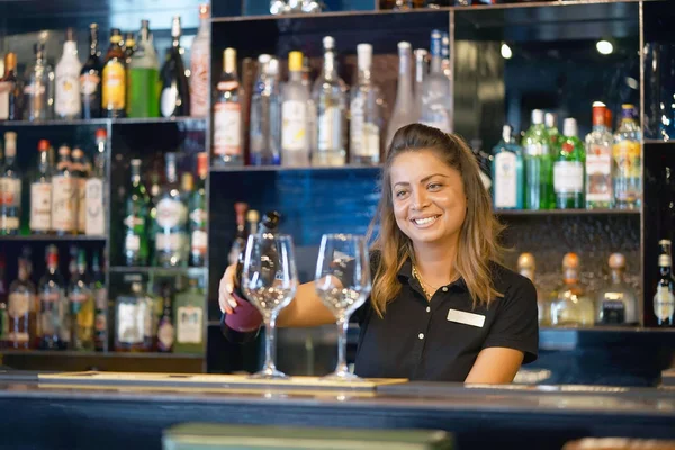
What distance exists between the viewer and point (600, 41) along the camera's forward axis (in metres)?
3.33

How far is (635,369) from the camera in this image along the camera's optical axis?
3.20m

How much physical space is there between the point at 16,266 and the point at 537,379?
70.5 inches

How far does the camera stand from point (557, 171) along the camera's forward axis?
3129 millimetres

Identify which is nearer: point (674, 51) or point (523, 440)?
point (523, 440)

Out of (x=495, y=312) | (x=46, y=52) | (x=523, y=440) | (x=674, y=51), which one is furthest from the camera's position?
(x=46, y=52)

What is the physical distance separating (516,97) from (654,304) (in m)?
0.77

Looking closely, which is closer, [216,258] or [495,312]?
[495,312]

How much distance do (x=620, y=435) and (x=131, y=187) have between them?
2599 millimetres

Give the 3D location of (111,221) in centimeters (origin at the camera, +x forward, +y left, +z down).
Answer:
(348, 71, -1)

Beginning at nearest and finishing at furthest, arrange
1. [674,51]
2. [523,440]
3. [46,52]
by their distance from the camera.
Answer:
[523,440]
[674,51]
[46,52]

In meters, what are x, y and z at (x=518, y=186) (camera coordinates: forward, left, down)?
(3.16, -0.51, -0.11)

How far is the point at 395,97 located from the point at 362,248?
6.41ft

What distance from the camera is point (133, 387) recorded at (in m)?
1.42

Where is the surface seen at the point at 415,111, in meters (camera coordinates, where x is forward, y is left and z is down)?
(3.33, -0.23, -0.34)

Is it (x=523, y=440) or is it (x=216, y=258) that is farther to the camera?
(x=216, y=258)

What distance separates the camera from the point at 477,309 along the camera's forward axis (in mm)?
2168

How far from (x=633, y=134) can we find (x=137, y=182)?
1552 mm

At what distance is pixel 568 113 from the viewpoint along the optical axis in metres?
3.34

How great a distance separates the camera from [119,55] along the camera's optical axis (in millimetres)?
3562

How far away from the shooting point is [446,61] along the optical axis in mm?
3258

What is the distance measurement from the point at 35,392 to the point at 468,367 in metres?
0.96

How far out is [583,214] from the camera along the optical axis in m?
3.15
